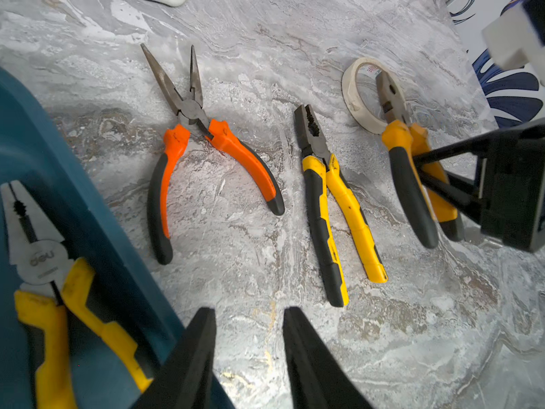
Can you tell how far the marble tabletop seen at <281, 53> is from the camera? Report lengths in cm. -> 24.9 centimetres
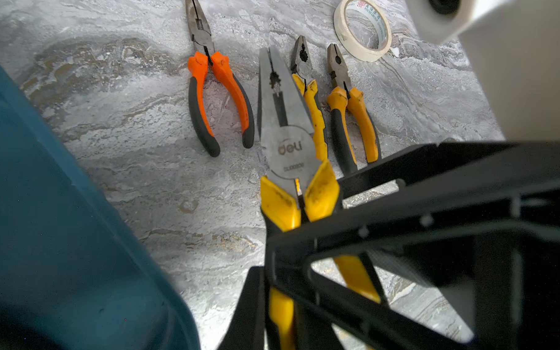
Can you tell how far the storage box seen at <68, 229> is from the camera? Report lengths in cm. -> 14.6 centimetres
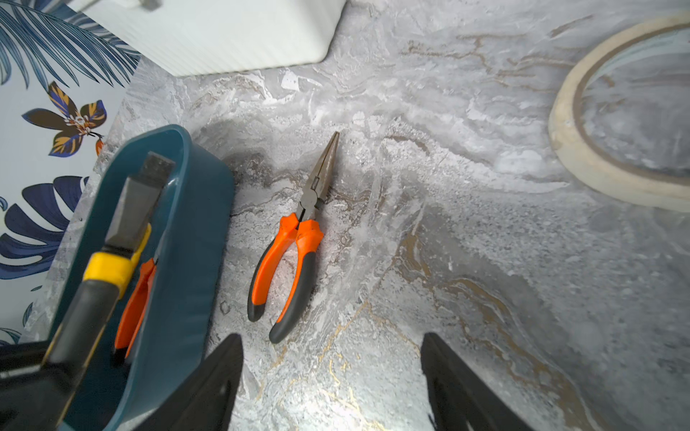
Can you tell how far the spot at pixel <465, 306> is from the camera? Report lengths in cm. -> 14.5 centimetres
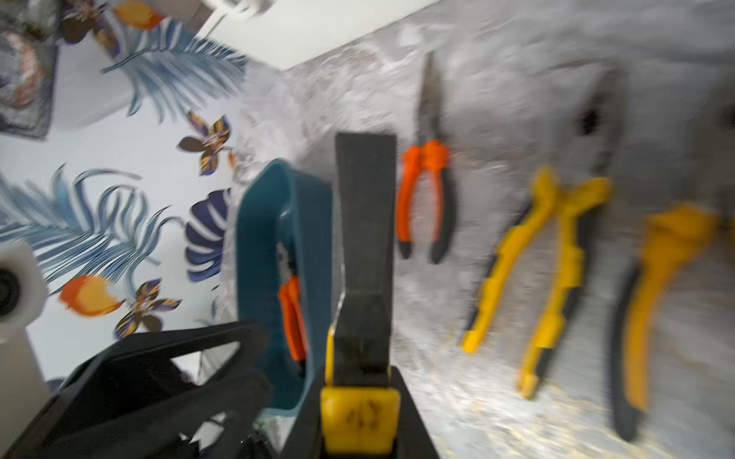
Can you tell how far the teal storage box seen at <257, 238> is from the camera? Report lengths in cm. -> 42.2 centimetres
